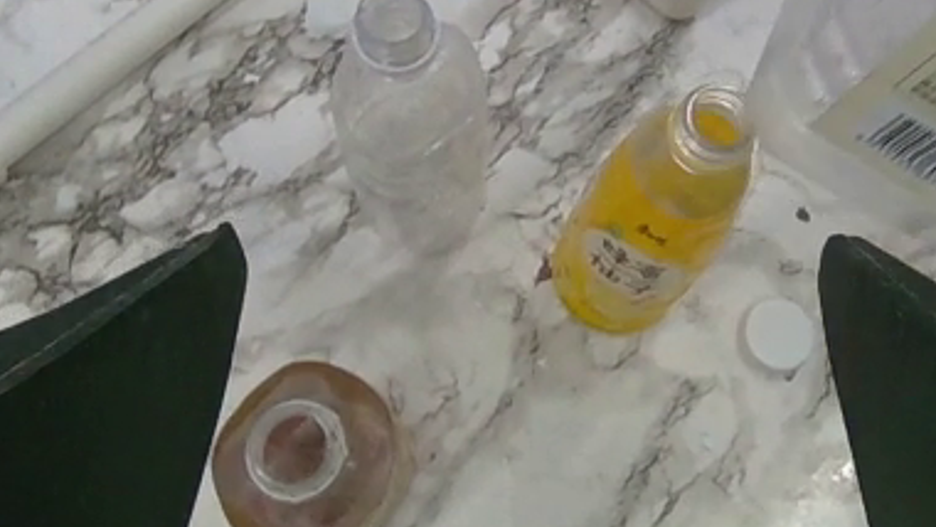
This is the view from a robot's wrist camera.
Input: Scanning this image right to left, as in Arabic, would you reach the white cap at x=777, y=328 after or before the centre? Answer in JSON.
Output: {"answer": "before"}
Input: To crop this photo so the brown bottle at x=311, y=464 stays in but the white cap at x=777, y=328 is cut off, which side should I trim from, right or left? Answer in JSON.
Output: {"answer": "right"}
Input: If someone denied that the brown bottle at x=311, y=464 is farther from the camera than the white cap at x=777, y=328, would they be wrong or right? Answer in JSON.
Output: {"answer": "right"}
